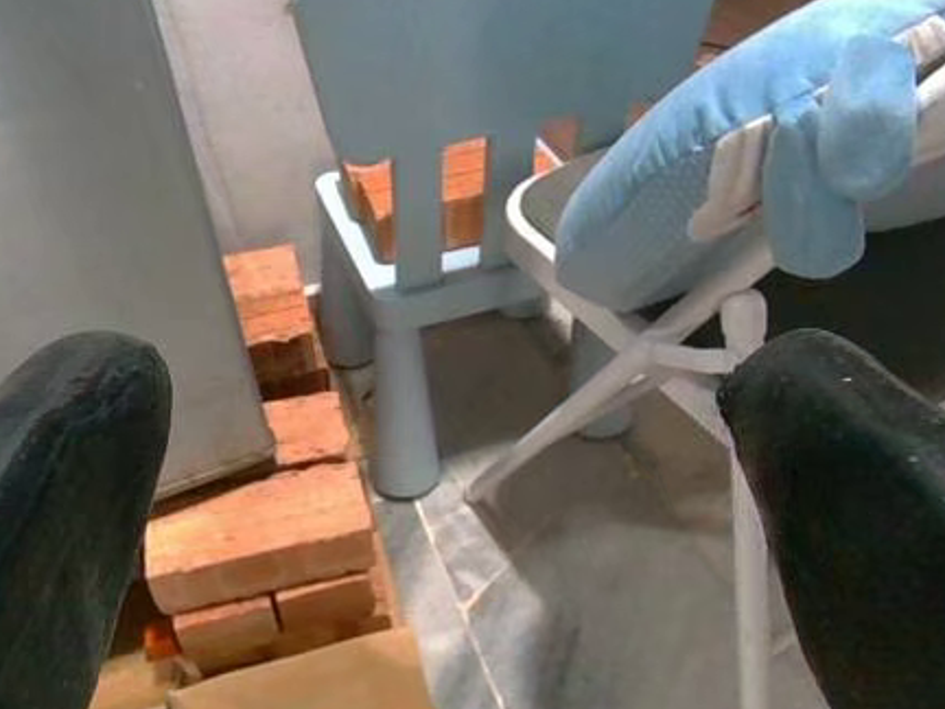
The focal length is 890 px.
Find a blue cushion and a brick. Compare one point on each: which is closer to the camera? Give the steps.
Blue cushion: pixel (628, 252), depth ≈ 54.3 cm
Brick: pixel (283, 530), depth ≈ 79.7 cm
Compare the depths: 54.3 < 79.7
Answer: blue cushion
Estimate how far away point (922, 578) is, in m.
0.068
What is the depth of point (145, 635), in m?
0.916
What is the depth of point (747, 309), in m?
0.522
